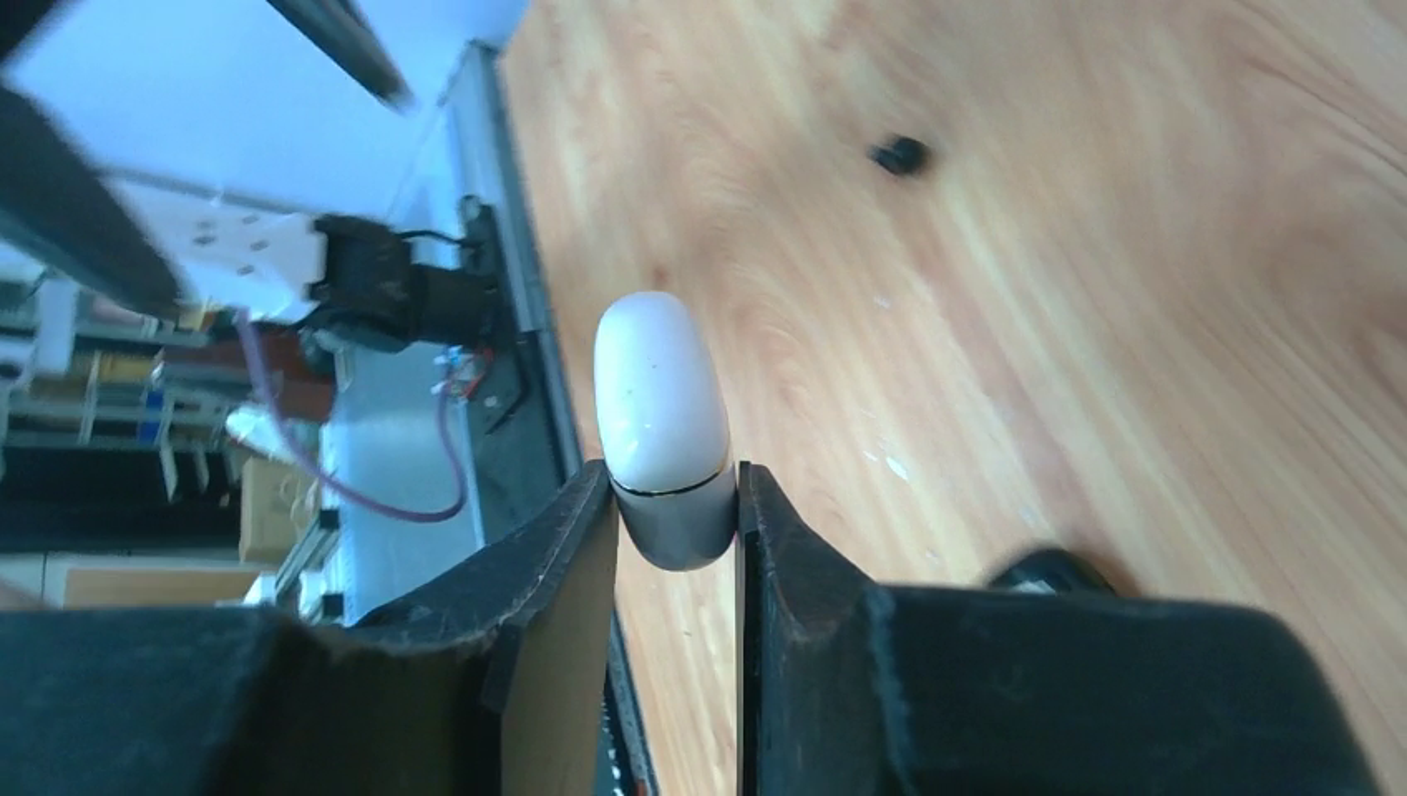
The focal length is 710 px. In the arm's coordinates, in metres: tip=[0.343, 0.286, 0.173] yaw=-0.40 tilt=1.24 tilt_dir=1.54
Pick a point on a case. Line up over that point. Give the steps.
Case: pixel (661, 400)
Where the gripper would land: (1004, 501)
Gap right in the picture ≈ 0.025 m (as if seen from straight overhead; perspective puts the point's pixel left of the landing spot)
Gap up in the picture ≈ 0.011 m
Picture right, in the arm's axes = (cos(yaw), sin(yaw)) = (cos(-0.40), sin(-0.40)) = (0.921, -0.389)
Picture up, in the arm's axes = (-sin(yaw), cos(yaw)) = (0.389, 0.921)
Move = gap right · picture right + gap up · picture up = 0.025 · (0.921, -0.389) + 0.011 · (0.389, 0.921) = (0.027, 0.000) m
New position = tip + move = (0.343, 0.286) + (0.027, 0.000) = (0.370, 0.286) m
Distance to move = √(0.027² + 0.000²) = 0.027 m
Lined up before the move (within 0.02 m)? 0.027 ≥ 0.02, so no
